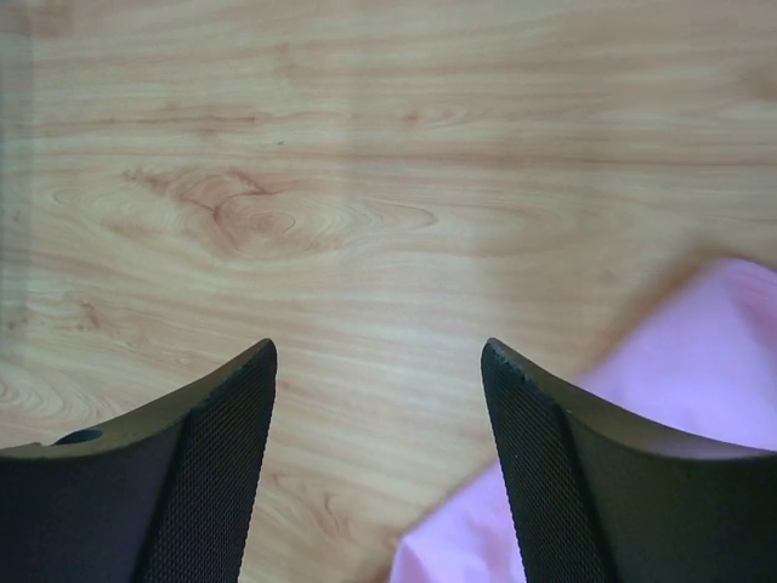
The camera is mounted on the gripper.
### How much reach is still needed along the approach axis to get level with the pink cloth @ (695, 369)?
approximately 0.025 m

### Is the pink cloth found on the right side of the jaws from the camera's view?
yes

